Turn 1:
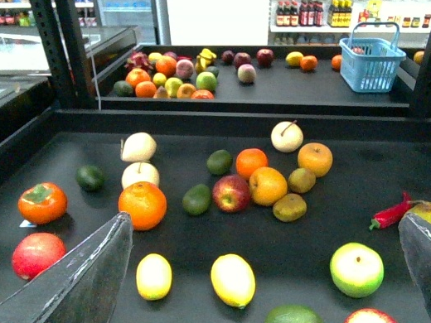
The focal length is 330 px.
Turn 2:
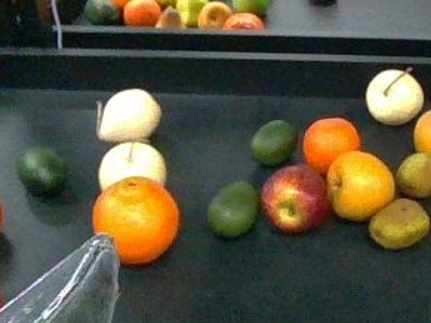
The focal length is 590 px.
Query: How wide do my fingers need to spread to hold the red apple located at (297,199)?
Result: Looks like 8.0 centimetres.
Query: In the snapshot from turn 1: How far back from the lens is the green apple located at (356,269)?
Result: The green apple located at (356,269) sits about 52.3 centimetres away.
